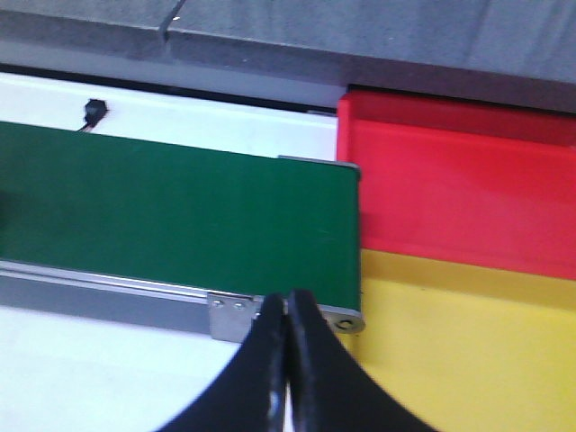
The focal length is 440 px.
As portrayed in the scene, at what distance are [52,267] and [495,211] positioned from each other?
1.398 feet

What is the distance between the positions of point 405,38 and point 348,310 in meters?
0.370

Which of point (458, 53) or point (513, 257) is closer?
point (513, 257)

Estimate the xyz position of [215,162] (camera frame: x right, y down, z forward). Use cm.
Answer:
(-6.4, -4.0, 40.7)

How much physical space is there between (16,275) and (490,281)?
1.271 feet

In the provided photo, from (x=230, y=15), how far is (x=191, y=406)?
0.550 metres

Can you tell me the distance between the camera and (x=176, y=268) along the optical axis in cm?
32.8

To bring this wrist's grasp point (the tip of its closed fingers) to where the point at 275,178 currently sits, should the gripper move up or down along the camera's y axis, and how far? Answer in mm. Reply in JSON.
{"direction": "up", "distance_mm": 56}

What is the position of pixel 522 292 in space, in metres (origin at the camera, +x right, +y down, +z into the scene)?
(0.212, 0.078, 0.400)

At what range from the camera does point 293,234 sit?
35.7cm

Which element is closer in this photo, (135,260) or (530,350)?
(135,260)

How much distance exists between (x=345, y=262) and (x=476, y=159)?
28.5 centimetres

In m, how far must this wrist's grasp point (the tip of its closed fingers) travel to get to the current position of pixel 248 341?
0.033

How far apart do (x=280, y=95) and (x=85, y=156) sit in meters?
0.268

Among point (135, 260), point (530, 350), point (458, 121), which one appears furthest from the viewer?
point (458, 121)

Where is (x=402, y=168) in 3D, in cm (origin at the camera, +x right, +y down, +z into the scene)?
(13.7, -4.3, 51.7)

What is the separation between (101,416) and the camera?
32.2 cm

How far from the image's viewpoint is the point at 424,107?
0.552m

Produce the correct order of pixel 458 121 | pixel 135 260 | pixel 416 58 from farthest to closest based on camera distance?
pixel 458 121
pixel 416 58
pixel 135 260

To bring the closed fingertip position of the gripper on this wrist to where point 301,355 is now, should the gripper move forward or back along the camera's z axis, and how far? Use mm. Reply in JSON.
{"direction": "back", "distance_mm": 33}

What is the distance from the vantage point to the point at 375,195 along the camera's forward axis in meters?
0.485

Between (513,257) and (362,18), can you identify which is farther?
(362,18)

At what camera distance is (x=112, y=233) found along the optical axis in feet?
1.132

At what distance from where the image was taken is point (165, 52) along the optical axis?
0.544 m

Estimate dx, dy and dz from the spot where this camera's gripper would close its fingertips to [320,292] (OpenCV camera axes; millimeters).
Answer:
(23, 32, 206)

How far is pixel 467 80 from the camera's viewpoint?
1.671 ft

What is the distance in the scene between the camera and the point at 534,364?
36.7 centimetres
